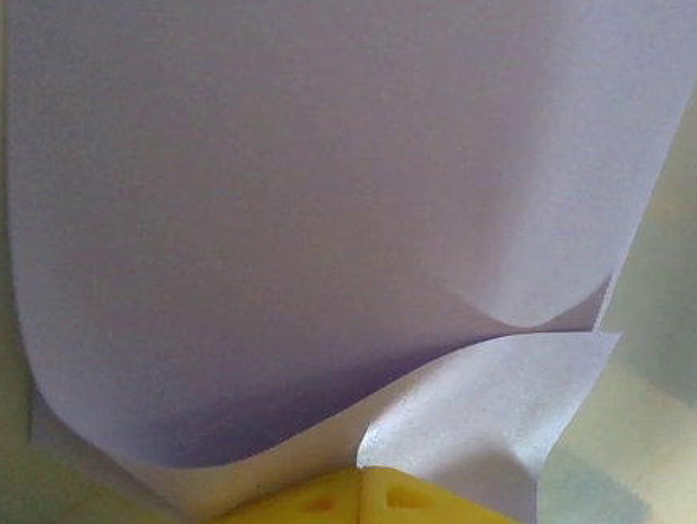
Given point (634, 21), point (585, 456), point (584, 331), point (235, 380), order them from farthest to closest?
1. point (585, 456)
2. point (584, 331)
3. point (634, 21)
4. point (235, 380)

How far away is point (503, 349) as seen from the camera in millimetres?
101

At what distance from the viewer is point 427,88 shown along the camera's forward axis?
0.235 ft

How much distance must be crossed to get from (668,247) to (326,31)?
0.10 meters

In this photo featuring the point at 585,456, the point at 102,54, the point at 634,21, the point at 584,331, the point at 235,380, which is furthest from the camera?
the point at 585,456

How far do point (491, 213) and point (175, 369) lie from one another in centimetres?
4.7

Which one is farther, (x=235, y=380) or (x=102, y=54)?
(x=235, y=380)

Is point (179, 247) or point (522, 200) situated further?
point (522, 200)

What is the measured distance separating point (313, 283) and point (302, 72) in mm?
23

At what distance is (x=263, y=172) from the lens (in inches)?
2.47

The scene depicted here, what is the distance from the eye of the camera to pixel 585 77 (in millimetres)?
89

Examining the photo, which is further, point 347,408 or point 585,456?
point 585,456

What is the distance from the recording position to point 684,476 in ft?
0.70

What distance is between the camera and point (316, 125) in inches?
2.54

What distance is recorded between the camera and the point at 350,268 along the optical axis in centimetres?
7.5

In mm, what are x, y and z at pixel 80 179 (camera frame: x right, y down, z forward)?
(-22, -7, 52)

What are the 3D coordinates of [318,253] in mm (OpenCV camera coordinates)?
(-3, -1, 71)

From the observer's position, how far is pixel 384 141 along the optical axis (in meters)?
0.07

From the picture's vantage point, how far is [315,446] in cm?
8.3

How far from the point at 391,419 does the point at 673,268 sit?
8.1 centimetres

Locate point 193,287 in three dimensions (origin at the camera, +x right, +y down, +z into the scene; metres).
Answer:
(-0.015, 0.003, 0.063)

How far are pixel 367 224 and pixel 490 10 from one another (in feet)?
0.09

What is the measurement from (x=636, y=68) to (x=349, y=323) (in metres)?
0.06
